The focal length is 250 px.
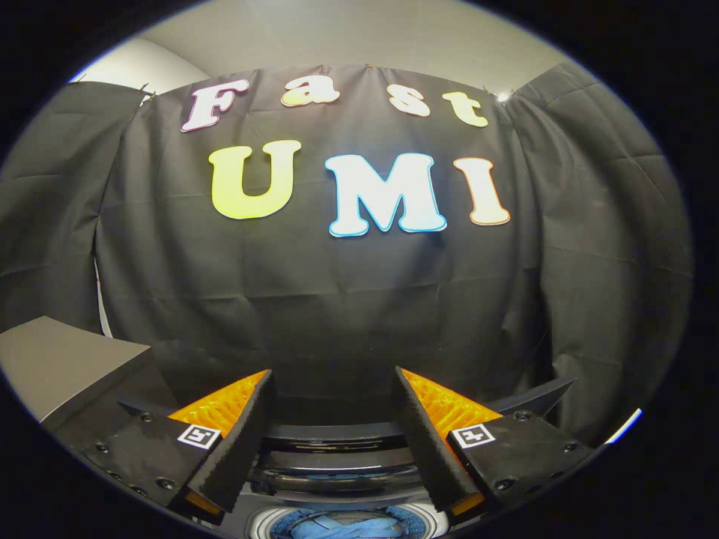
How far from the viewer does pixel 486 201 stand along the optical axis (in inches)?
29.65

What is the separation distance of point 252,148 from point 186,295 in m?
0.62

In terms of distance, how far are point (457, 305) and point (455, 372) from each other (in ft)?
0.92

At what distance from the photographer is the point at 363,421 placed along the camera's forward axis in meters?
0.71

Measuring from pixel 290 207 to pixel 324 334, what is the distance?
45.3cm

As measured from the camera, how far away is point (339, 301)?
0.70 metres

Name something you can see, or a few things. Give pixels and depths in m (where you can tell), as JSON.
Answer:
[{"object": "grey flat-topped box", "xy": [55, 360]}, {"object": "black cloth wall", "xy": [333, 300], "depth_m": 0.701}, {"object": "washing machine", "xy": [344, 457]}]

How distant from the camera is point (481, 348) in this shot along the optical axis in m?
0.76

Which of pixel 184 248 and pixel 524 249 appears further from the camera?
pixel 524 249

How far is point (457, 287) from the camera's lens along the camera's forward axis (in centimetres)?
73.6

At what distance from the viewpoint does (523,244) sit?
2.505 ft

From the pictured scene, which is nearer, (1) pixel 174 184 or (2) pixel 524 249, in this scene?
(1) pixel 174 184

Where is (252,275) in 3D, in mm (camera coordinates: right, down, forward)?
(-326, 18, 702)

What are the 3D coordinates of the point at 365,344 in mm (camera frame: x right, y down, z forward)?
(20, 259, 707)

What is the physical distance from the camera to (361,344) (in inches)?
27.82

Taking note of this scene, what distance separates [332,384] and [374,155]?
0.86 meters

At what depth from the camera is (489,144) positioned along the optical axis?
76.5 centimetres
